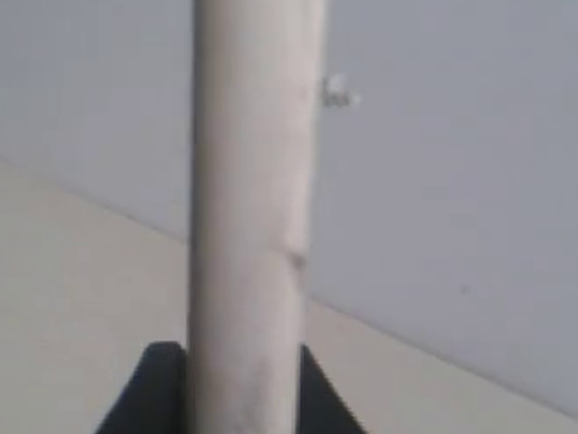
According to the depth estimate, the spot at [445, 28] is 40.8 cm from the camera.
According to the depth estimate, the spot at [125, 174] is 59.0 cm from the camera.
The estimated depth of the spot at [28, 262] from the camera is 52.0 cm.
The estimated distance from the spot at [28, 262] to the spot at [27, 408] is 14.7 cm.
